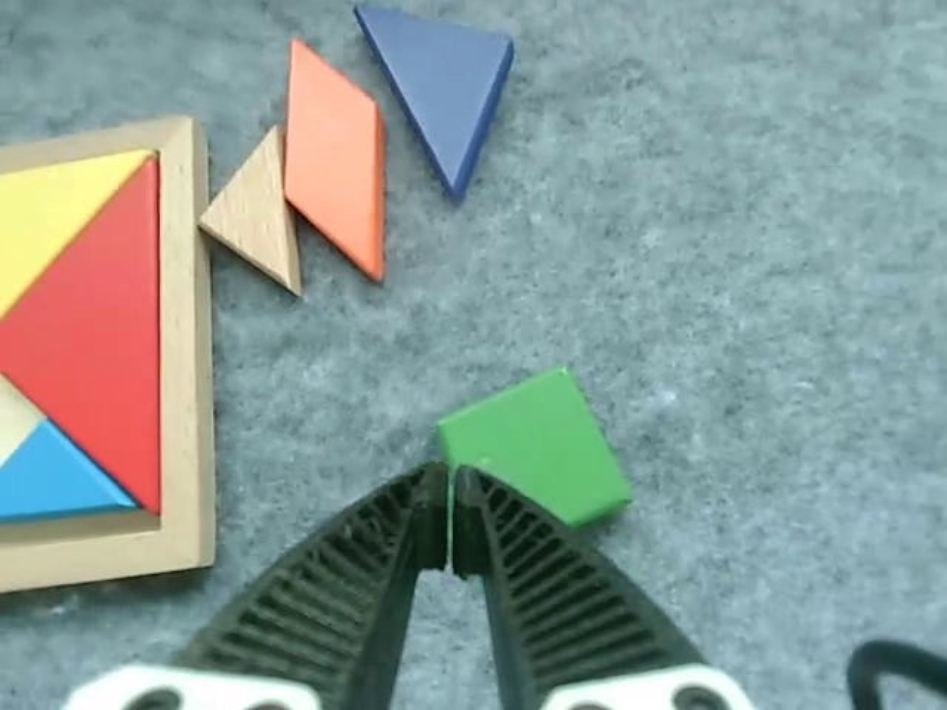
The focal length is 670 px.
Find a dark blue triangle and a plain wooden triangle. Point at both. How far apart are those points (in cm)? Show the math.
Dark blue triangle: at (441, 82), depth ≈ 17.8 cm
Plain wooden triangle: at (255, 215), depth ≈ 17.6 cm
Offset across the image ≈ 6.1 cm
Depth offset = 17.8 - 17.6 = 0.2 cm
Distance = √(offset across the image² + depth offset²) = √(6.1² + 0.2²) = 6.1 cm
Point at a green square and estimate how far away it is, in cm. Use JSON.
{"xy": [533, 445], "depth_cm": 15.4}
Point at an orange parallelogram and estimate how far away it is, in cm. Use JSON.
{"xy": [336, 156], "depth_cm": 17.8}
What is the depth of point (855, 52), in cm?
18.2
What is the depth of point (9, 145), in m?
0.19
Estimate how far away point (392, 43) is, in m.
0.18
